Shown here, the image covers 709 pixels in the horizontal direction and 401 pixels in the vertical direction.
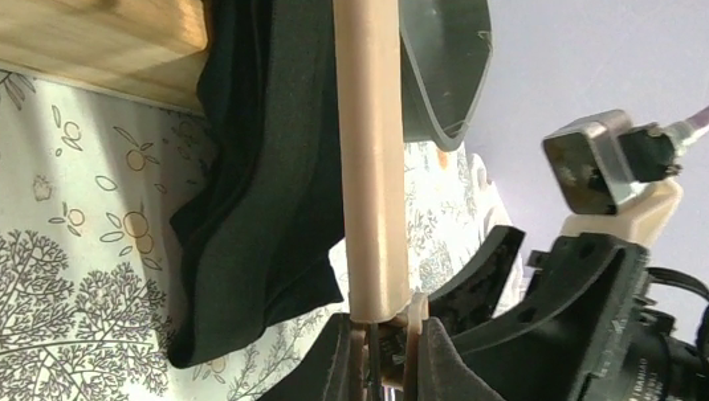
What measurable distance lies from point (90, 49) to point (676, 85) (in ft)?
2.232

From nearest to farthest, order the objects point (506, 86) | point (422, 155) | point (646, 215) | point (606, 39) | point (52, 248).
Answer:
point (52, 248)
point (646, 215)
point (422, 155)
point (606, 39)
point (506, 86)

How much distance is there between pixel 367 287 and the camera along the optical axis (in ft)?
0.426

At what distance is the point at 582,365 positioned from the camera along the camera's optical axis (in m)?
0.185

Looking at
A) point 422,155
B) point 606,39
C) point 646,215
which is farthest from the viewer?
point 606,39

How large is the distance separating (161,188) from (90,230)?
3.8cm

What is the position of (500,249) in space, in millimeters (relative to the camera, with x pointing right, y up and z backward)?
(70, -24, -270)

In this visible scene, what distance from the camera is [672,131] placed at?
0.226 meters

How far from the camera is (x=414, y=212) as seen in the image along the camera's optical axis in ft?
1.620

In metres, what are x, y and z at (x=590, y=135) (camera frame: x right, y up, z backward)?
(0.098, 0.027, -0.232)

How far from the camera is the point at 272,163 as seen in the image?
204mm

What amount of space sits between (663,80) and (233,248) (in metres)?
0.639

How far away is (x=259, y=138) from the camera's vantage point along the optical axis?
7.77 inches

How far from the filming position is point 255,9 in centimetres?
18.5

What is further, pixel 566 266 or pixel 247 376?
pixel 247 376

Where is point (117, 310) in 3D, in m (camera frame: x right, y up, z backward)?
(-0.080, -0.037, -0.195)

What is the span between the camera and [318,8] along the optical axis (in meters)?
0.195

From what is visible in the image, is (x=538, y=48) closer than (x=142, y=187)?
No

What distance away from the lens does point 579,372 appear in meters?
0.185

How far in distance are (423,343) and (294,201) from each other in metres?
0.113

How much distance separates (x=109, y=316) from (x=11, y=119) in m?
0.067

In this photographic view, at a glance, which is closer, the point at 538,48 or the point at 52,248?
the point at 52,248

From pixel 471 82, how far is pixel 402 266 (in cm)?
42.0
